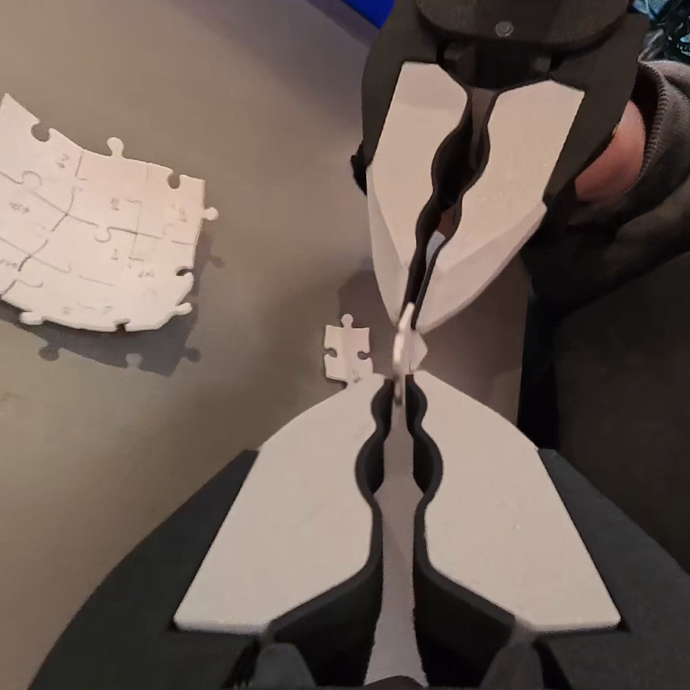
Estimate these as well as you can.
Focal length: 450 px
Operator: What's the distance to the point at [587, 575] from the camera position?
Robot: 6.0 centimeters
Operator: What's the distance to the grey table at pixel [40, 485] from the camera position?
Robot: 16.1 centimeters
Operator: What's the distance to the point at [621, 290] from the camera position?
Robot: 26.7 centimeters
Operator: What's the distance to the point at [32, 666] from the camera position?
Robot: 13.6 centimeters
